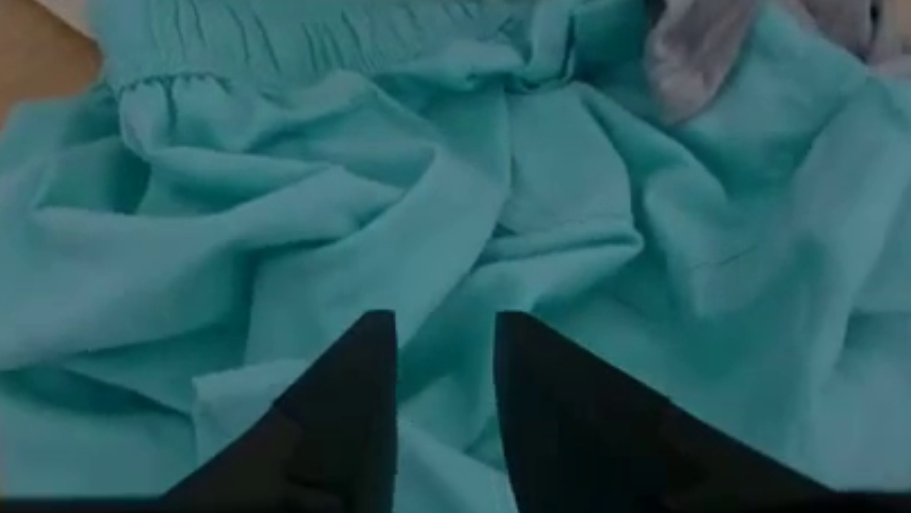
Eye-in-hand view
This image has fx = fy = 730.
[request] teleop check: sideways distance from claw to the bright turquoise garment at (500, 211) (cm)?
[reply] 2.5 cm right
[request] Along the approach axis, how far is the bright turquoise garment ahead of the jaws (cm)?
[reply] 11.2 cm
